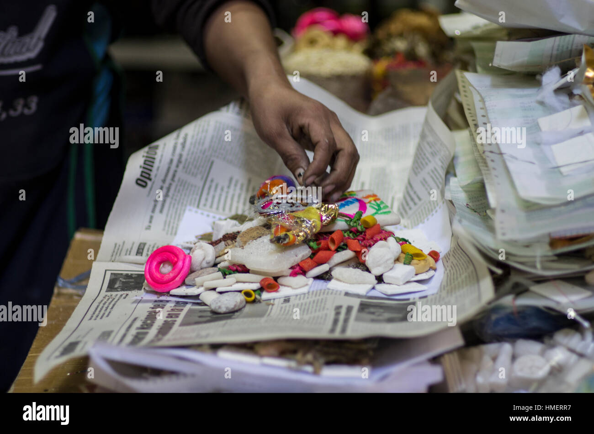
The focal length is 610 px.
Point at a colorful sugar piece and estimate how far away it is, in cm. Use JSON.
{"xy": [172, 274], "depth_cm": 65.7}
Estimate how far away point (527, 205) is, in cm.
57.6
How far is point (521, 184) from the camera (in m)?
0.586
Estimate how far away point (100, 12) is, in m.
0.952
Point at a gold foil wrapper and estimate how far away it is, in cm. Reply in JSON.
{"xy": [303, 223], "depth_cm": 66.1}
